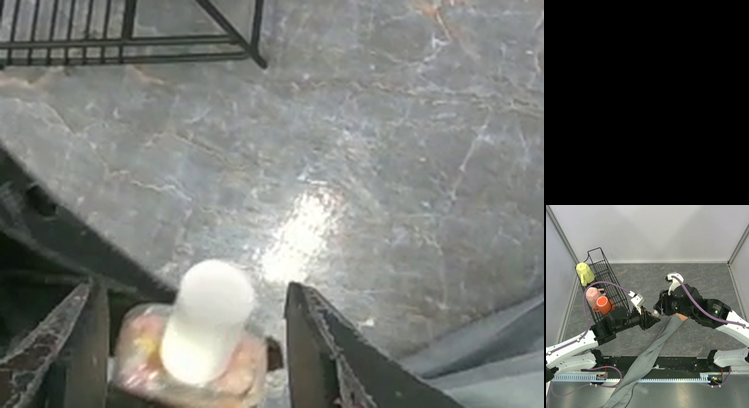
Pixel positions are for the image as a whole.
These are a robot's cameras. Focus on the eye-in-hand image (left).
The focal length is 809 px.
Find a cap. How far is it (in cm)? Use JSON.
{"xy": [213, 309], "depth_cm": 16.5}
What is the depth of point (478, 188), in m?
0.445
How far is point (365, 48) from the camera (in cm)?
47.9
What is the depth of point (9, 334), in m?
0.226
